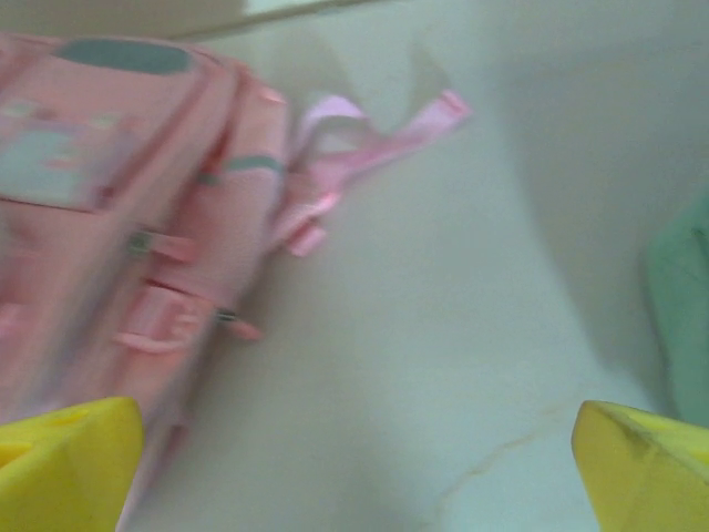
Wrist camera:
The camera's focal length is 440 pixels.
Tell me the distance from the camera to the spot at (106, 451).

83 millimetres from the camera.

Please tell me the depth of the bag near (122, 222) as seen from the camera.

Somewhere near 230 millimetres.

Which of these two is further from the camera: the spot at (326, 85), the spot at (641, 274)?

Probably the spot at (326, 85).

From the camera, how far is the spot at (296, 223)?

The camera is 298 millimetres from the spot at (296, 223).

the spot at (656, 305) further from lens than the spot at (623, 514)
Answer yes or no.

Yes

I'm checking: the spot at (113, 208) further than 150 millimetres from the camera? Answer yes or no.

Yes

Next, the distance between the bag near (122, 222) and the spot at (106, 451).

Just about 175 millimetres.

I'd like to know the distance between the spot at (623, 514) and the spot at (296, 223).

Straight line: 247 millimetres.

